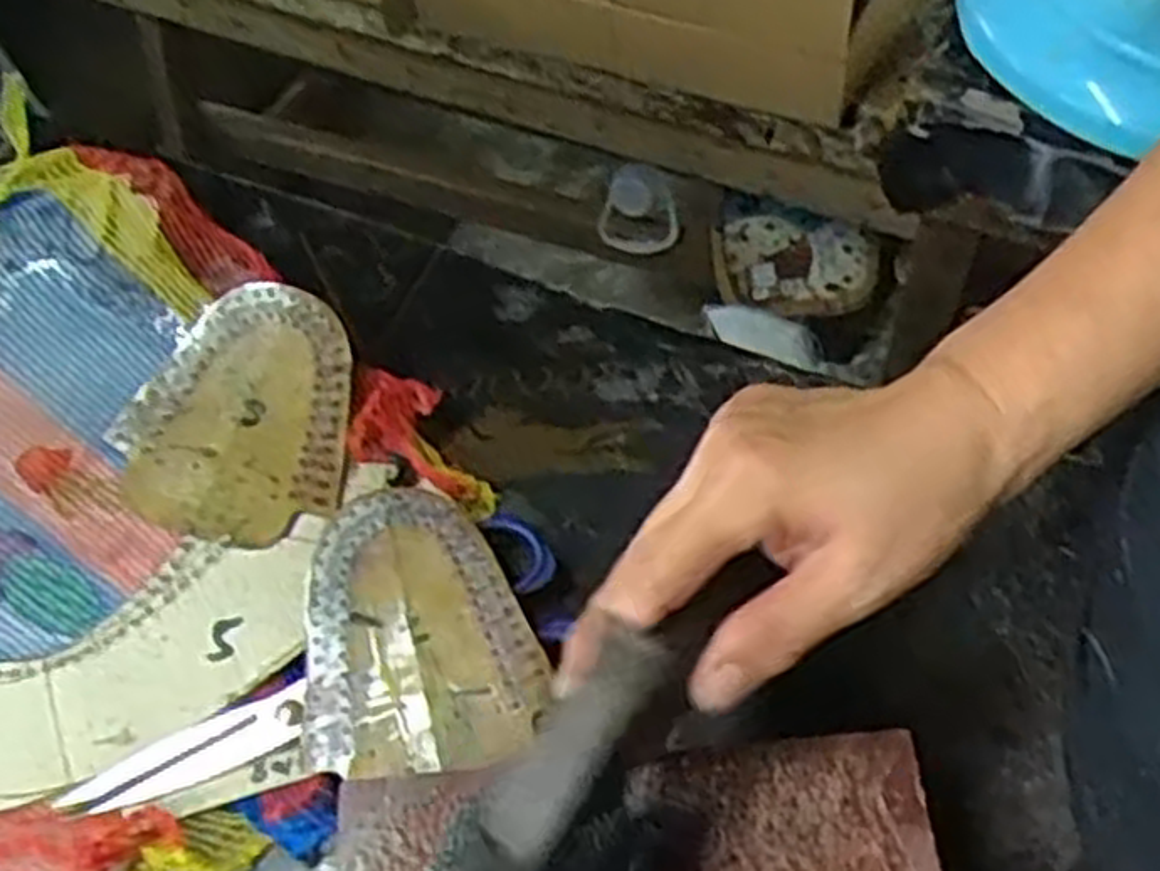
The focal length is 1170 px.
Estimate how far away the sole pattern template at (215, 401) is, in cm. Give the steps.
Edge pixels: (246, 282), (246, 550)
Physical size ≈ 10.3 cm
Apparent size = 550 - 282 = 268 px
Distance = focal length × physical size / apparent size = 1170 × 10.3 / 268 = 45.0 cm
